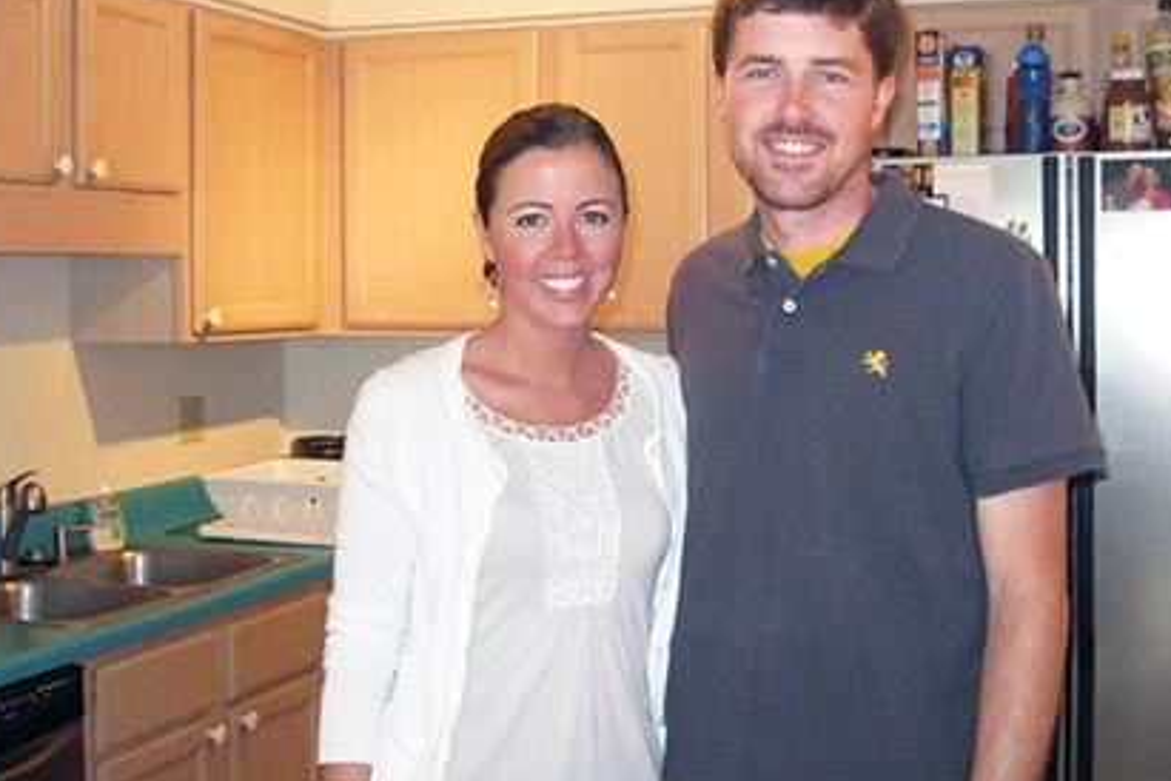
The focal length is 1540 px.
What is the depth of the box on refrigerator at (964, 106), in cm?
308.4
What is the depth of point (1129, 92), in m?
2.943
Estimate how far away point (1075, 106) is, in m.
2.969
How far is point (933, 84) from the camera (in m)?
3.088
